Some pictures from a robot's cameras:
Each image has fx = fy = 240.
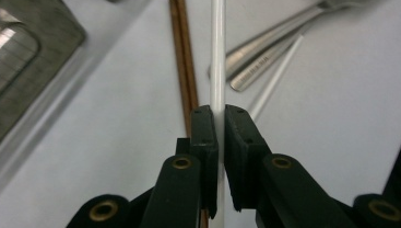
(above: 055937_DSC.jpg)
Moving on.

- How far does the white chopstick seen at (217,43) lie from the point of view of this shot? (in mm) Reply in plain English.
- 87 millimeters or so.
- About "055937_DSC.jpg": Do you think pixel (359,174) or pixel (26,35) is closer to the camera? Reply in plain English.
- Closer: pixel (26,35)
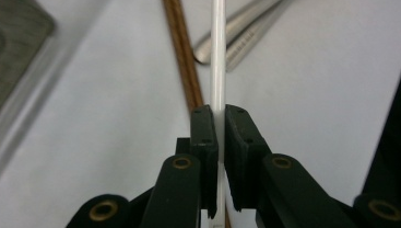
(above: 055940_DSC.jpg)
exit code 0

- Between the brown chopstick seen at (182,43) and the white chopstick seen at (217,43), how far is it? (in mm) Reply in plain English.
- It comes to 103 millimeters.
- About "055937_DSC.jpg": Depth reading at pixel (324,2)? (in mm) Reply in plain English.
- Somewhere near 194 millimeters.
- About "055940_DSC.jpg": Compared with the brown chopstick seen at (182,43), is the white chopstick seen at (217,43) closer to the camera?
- Yes.
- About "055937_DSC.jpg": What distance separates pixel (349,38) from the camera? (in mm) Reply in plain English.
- The camera is 203 millimeters from pixel (349,38).
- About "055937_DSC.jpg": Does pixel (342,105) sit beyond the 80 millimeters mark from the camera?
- Yes.
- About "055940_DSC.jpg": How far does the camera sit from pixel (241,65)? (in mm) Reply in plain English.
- I'd say 185 millimeters.
